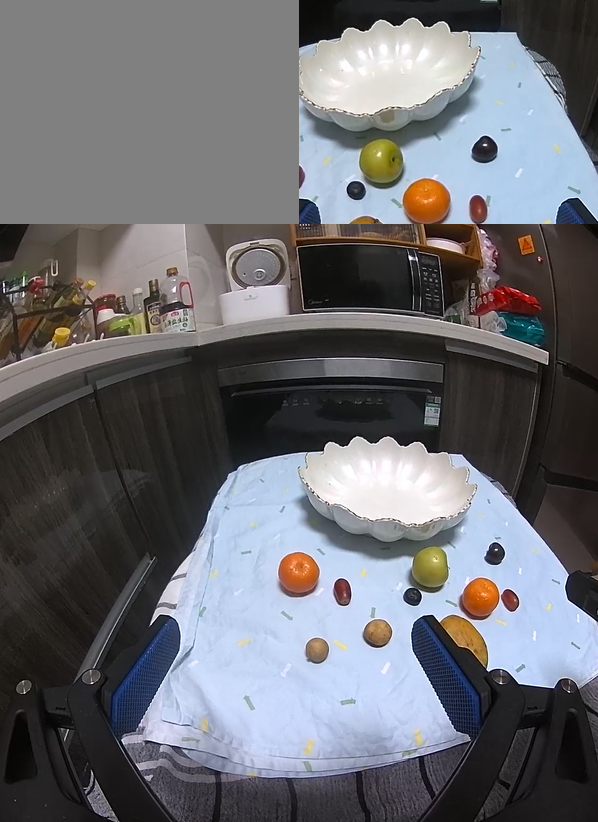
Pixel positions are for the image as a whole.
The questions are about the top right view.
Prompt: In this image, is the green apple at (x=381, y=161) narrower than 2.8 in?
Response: Yes

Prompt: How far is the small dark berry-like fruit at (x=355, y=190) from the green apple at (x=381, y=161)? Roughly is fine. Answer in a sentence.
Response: I get 2 in.

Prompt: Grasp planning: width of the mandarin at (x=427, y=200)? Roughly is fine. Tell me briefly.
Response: About 2 in across.

